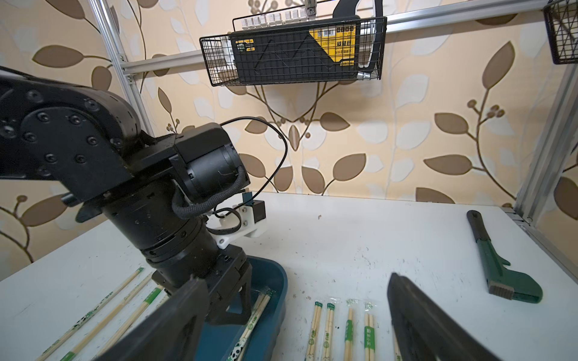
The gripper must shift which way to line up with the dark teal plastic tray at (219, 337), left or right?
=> left
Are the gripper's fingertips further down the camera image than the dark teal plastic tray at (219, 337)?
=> no
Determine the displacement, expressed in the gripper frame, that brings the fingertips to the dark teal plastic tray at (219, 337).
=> left: 11.4 cm, then down: 25.2 cm, then forward: 10.9 cm
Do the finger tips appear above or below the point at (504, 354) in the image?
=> above
